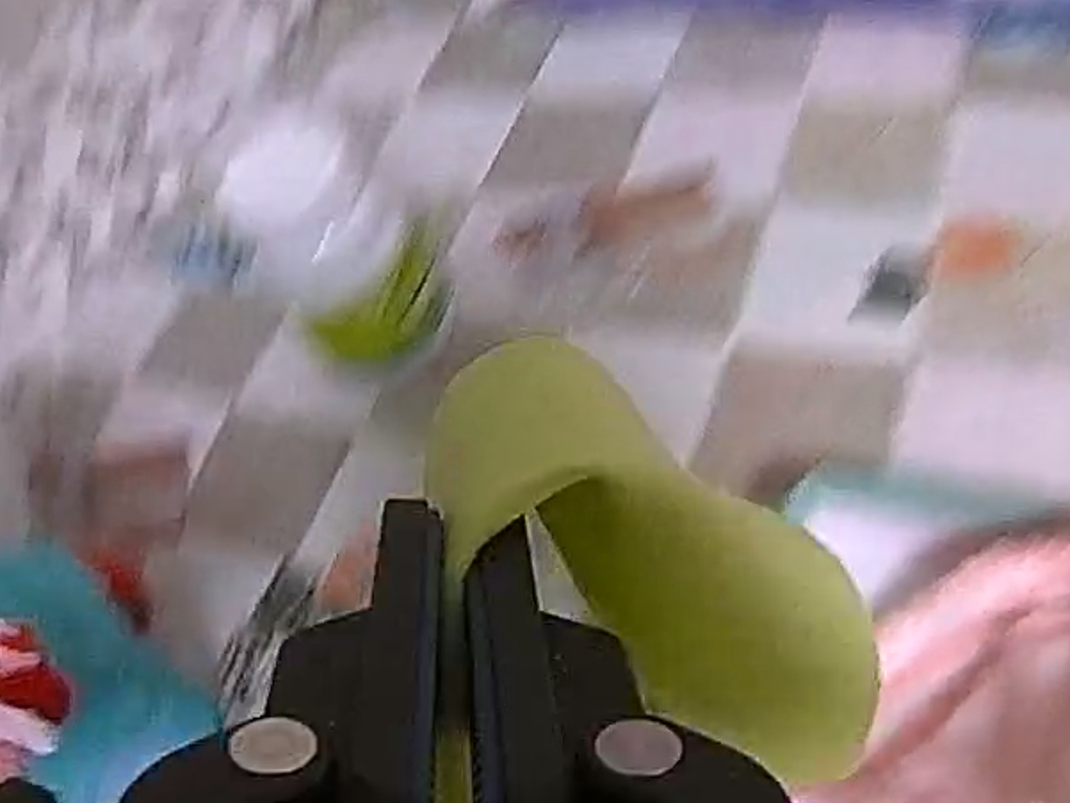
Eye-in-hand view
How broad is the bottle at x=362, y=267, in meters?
0.054 meters.
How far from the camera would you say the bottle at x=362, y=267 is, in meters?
0.385 meters.
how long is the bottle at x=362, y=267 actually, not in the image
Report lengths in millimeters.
105 millimeters.
